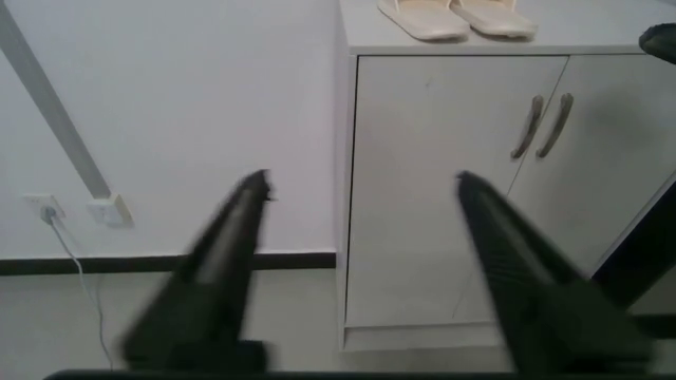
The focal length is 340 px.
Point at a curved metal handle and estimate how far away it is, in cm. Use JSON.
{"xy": [566, 98], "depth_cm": 37.9}
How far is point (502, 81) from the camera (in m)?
0.365
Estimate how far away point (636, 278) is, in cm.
64.2
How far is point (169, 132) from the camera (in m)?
0.643
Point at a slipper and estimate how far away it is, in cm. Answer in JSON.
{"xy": [484, 21], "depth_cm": 35.4}
